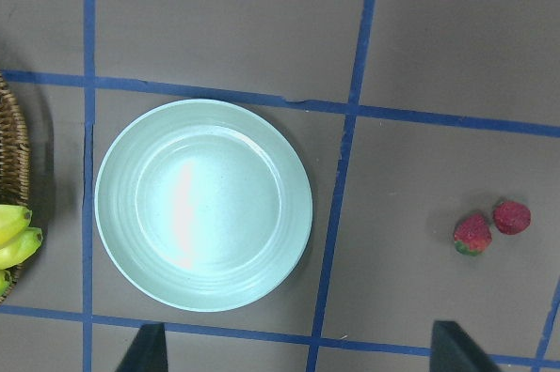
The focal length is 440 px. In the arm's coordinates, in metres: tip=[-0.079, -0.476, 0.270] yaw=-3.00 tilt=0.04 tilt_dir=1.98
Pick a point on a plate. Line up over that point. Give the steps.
Plate: pixel (203, 190)
Going straight down, the gripper lands at: (282, 199)
Offset right in the picture: about -0.072 m
Offset up in the picture: about 0.010 m
Picture right, in the arm's axes = (cos(yaw), sin(yaw)) = (cos(-3.00), sin(-3.00)) = (-0.990, -0.141)
Picture up, in the arm's axes = (-sin(yaw), cos(yaw)) = (0.141, -0.990)
Move = offset right * picture right + offset up * picture up = -0.072 * (-0.990, -0.141) + 0.010 * (0.141, -0.990) = (0.073, 0.000) m
Goal = tip + move = (-0.079, -0.476) + (0.073, 0.000) = (-0.006, -0.476) m
Distance to move = sqrt(0.073^2 + 0.000^2) = 0.073 m
Lined up before the move (within 0.02 m)? 0.073 >= 0.02, so no
